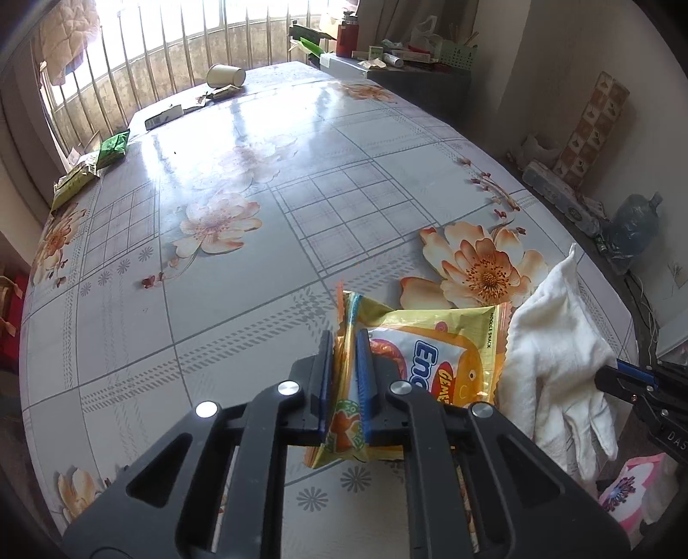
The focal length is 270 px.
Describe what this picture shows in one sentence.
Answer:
A black gripper is at a snack packet on a floral-patterned table, with a white glove to the right and a cup and other packets toward the far end by a barred window.
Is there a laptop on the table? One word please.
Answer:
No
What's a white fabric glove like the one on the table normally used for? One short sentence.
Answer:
It's worn to protect the hand during work or handling.
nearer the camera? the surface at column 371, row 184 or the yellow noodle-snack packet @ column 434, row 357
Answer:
the yellow noodle-snack packet @ column 434, row 357
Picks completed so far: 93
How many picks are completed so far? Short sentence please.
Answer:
93 picks are completed so far.
